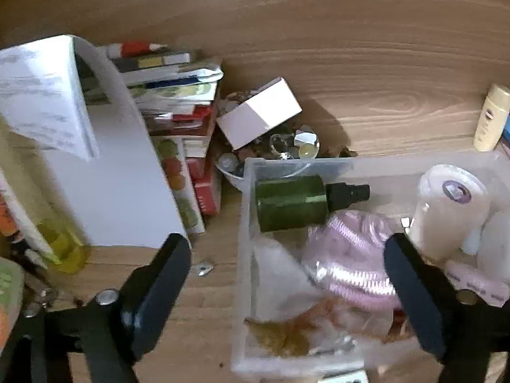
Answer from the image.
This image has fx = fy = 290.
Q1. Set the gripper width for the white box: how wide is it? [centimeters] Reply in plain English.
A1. I'd say 3.3 cm.

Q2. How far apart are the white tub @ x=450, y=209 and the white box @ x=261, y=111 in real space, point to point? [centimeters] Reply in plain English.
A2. ~17.8 cm

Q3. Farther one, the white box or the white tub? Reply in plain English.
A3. I think the white box.

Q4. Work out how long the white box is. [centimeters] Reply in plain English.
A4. It comes to about 7.1 cm.

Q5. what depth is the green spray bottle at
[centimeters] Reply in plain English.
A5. Its depth is about 21.5 cm.

